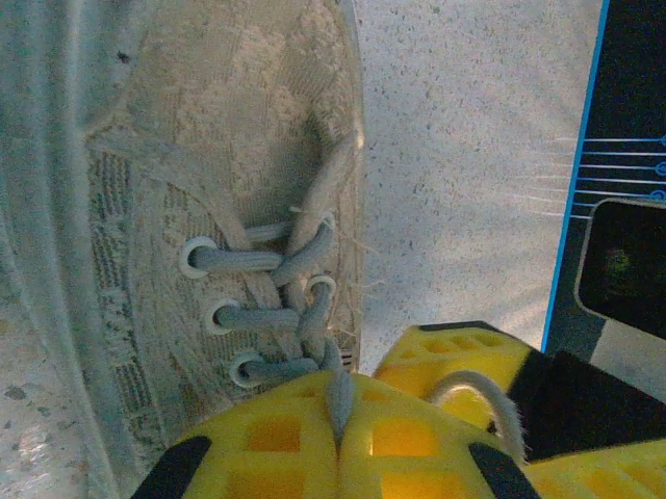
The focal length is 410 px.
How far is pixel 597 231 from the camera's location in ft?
0.470

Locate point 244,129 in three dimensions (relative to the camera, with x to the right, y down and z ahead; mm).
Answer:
(-22, -29, 99)

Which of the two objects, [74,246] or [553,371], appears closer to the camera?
[74,246]

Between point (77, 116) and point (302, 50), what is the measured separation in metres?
0.052

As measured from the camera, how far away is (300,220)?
10.1 centimetres

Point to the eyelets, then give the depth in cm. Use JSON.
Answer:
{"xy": [198, 255], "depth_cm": 8.1}

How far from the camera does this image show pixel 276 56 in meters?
0.093

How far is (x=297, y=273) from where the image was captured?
0.098 meters

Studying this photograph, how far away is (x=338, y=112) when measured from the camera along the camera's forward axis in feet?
0.348

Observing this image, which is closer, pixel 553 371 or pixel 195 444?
pixel 195 444

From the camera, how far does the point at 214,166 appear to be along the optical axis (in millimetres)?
95

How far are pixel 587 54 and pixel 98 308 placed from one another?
59.4 cm

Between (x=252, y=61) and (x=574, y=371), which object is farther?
(x=574, y=371)

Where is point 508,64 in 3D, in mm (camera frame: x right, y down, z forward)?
(133, -140, 306)

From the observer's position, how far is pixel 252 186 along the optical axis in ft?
0.341

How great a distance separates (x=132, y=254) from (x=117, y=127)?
0.072 feet

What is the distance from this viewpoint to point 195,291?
0.269 feet

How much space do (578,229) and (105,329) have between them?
658 mm

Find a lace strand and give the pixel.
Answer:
[335, 383]
